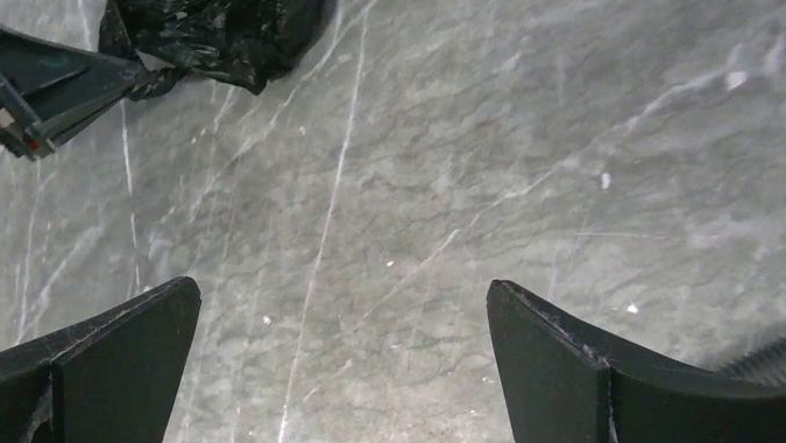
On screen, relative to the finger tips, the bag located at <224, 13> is higher.
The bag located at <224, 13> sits 25 cm from the gripper's fingertips.
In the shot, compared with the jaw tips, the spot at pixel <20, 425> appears lower.
